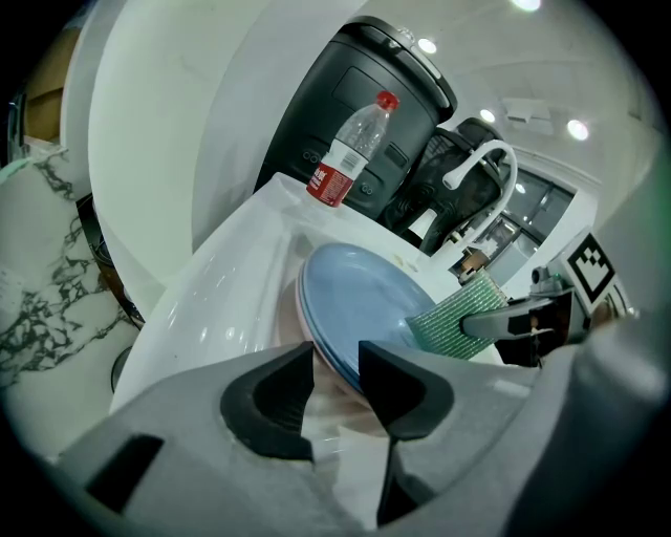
Say the depth of the spot at pixel <255, 339>.
a. 33.2 centimeters
b. 9.2 centimeters
c. 17.5 centimeters
b
is the spot at pixel <192, 319> behind the spot at pixel <295, 144> depth-wise
a. Yes
b. No
b
please estimate depth for the spot at pixel <440, 297>
a. 130.3 centimeters
b. 37.1 centimeters
c. 69.6 centimeters
b
What's the depth of the spot at pixel <218, 283> in this frame?
a. 6.2 centimeters
b. 9.4 centimeters
c. 4.0 centimeters
d. 14.4 centimeters
b
Depth comparison between the spot at pixel <284, 307> and the spot at pixel <244, 339>: which is farther?
a. the spot at pixel <244, 339>
b. the spot at pixel <284, 307>
b
Estimate how far the spot at pixel <440, 297> lies from the spot at pixel <295, 144> in the physical scene.
a. 60.4 centimeters
b. 27.5 centimeters
a
